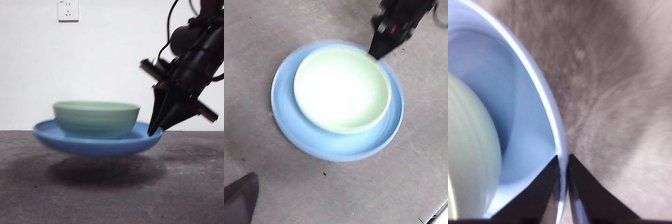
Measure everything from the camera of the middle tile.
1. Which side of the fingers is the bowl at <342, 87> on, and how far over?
0.033 meters left
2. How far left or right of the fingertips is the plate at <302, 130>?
0.092 meters left
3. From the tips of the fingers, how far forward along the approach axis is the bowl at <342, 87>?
0.342 meters
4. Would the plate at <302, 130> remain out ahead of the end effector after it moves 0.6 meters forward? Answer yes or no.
no
